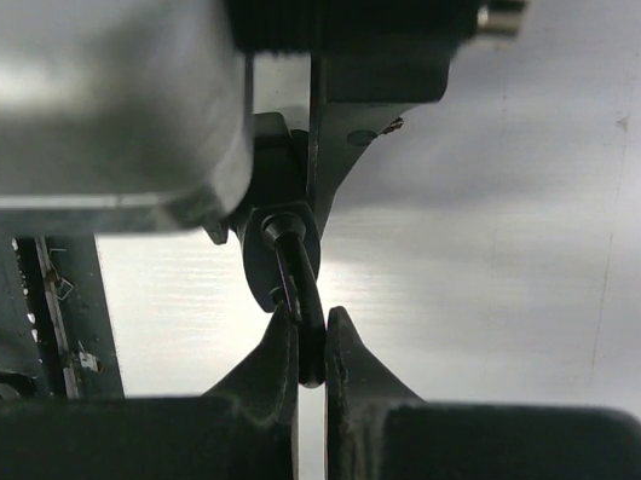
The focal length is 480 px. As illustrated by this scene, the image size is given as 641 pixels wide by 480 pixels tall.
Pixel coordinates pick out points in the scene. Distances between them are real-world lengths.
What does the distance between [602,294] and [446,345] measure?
0.067 m

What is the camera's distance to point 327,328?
0.396ft

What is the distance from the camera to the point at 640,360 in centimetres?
20.0

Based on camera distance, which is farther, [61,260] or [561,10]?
[61,260]

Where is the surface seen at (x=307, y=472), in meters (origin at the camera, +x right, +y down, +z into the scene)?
(-0.003, 0.050, 0.100)

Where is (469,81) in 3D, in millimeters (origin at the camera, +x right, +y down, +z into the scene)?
(56, -60, 181)

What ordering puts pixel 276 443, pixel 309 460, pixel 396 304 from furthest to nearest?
pixel 396 304, pixel 309 460, pixel 276 443

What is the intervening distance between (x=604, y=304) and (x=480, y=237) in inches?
2.31

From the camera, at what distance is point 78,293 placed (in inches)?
10.13

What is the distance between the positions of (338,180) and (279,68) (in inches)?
2.90

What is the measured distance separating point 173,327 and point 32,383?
96 millimetres

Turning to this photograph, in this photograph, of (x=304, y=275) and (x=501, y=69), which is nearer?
(x=304, y=275)

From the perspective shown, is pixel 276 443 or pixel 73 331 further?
pixel 73 331

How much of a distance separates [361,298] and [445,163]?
0.069 metres

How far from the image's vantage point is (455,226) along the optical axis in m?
0.197

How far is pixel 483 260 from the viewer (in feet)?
0.652

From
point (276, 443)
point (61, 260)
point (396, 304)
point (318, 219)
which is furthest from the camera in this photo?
point (61, 260)

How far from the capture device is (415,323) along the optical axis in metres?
0.212

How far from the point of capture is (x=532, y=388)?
0.211 m

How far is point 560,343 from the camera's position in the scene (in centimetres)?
20.3

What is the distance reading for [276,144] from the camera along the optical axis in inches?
6.48

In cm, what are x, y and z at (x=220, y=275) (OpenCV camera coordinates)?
(-4.7, 1.7, 22.1)

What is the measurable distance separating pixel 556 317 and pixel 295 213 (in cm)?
12.8
